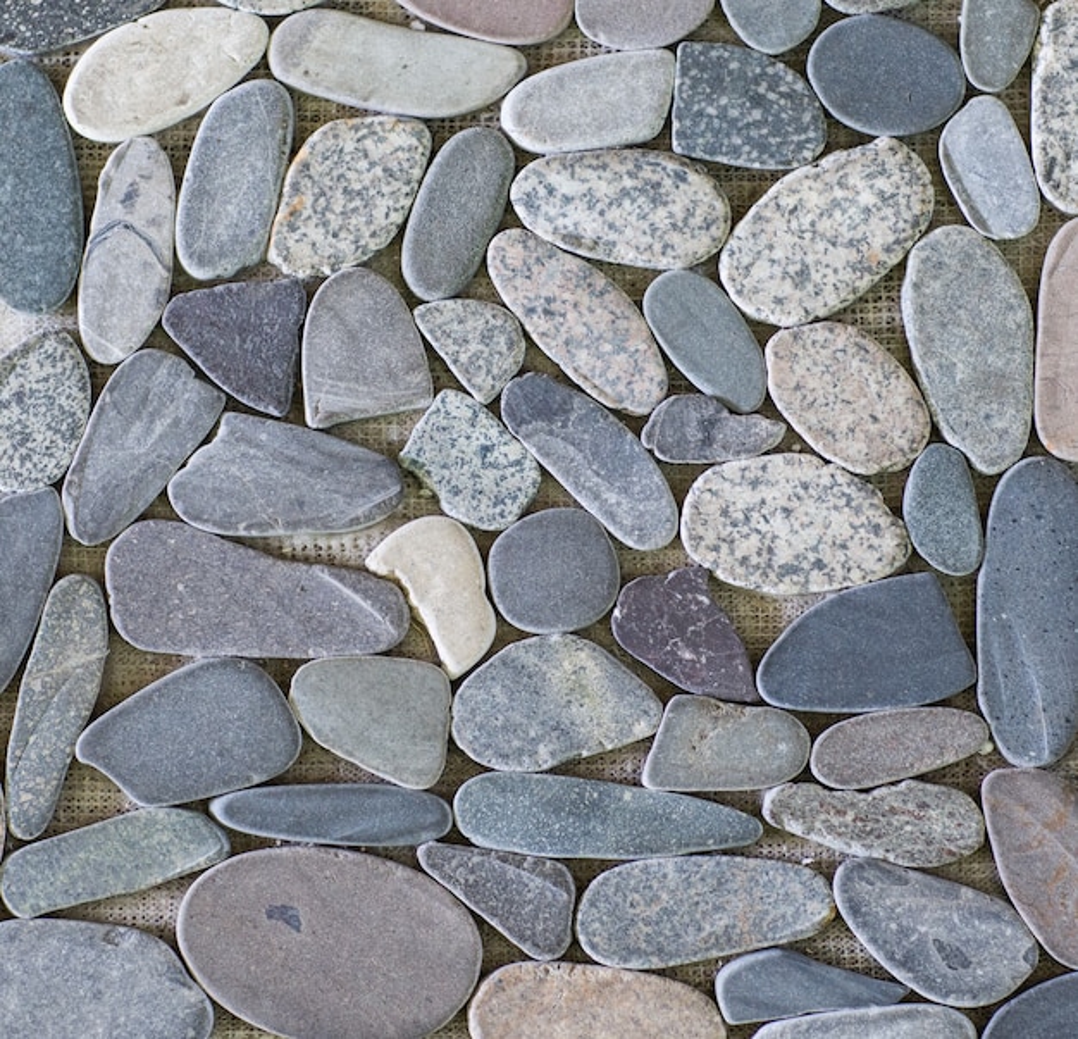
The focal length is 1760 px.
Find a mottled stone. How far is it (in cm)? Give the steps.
Position in the image: (827, 233)
Opposite edges: (732, 298), (923, 164)
Apparent span = √((923 − 732)² + (298 − 164)²) = 233 px
Physical span ≈ 6.2 cm
Depth = focal length × physical span ÷ apparent span = 1760 × 6.2 ÷ 233 = 46.8 cm
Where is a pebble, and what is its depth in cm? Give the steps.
Position in the image: (591, 817)
Opposite edges: (453, 807), (760, 831)
Apparent span = √((760 − 453)² + (831 − 807)²) = 308 px
Physical span ≈ 8.2 cm
Depth = focal length × physical span ÷ apparent span = 1760 × 8.2 ÷ 308 = 46.9 cm
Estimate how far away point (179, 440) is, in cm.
47.0
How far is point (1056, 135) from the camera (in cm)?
46.6
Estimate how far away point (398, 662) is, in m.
0.473
